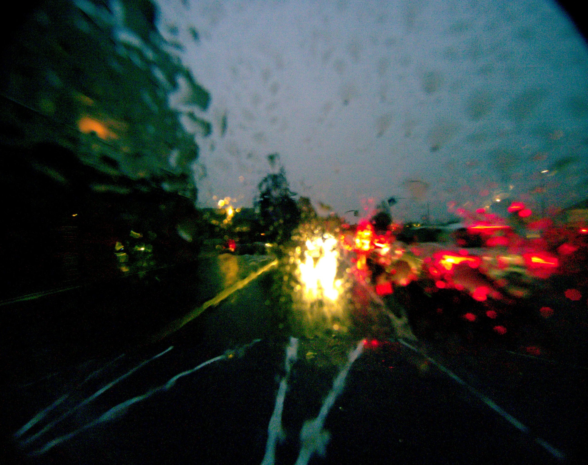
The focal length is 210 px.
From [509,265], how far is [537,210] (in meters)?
0.94

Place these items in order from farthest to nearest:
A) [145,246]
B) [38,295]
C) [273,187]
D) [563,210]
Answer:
[563,210], [273,187], [145,246], [38,295]

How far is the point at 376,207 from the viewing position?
36380mm

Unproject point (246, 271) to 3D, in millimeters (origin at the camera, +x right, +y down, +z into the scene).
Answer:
(-2035, 1539, 8664)

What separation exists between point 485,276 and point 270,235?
28731 millimetres

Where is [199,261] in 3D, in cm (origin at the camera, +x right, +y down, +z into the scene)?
(-560, 155, 1216)

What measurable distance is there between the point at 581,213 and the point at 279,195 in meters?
47.9

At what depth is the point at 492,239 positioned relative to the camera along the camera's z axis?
368 centimetres

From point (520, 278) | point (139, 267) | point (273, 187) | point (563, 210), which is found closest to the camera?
point (520, 278)

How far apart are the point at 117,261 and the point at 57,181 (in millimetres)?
2800

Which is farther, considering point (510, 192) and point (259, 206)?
point (259, 206)

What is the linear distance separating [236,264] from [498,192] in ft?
32.1

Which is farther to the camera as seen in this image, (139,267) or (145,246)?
(145,246)

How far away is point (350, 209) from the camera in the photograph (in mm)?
40904

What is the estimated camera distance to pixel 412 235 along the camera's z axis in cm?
569

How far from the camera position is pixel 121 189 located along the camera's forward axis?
22.1ft

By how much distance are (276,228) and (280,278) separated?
24.9m

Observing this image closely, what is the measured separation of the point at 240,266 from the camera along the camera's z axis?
989 cm

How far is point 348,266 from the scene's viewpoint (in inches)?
395

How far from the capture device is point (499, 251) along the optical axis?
3.49 metres

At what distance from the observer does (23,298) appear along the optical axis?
15.2 feet

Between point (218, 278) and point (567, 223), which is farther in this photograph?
point (567, 223)

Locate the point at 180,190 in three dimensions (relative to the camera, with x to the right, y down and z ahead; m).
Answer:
(-5.61, -2.16, 10.10)
